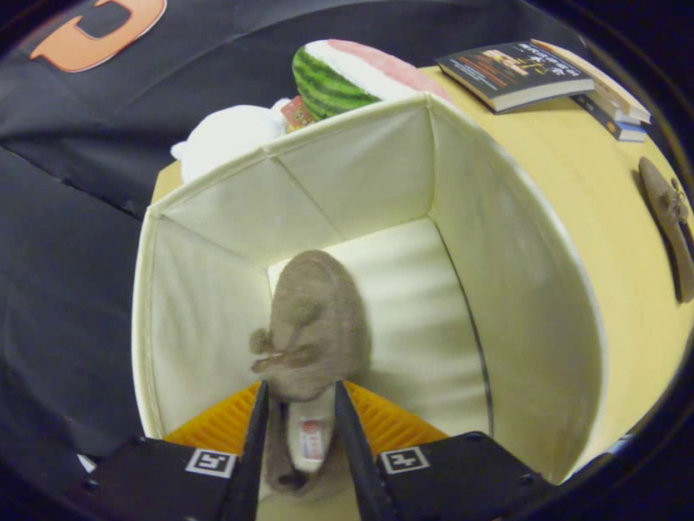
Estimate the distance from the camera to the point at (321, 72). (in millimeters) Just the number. 214
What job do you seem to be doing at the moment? I seem to be moving a brown slipper into or out of a cream fabric bin.
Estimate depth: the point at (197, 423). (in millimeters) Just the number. 79
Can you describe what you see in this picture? A gripper with orange fingers is at a brown slipper over an open cream fabric bin on a yellowish table, with books, another slipper, a watermelon-patterned plush and a white plush-like object around it.
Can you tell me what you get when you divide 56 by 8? It's seven.
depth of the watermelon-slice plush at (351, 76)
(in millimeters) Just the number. 192
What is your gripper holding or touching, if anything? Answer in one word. Slipper
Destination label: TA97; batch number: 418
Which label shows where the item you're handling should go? The item should go to TA97.
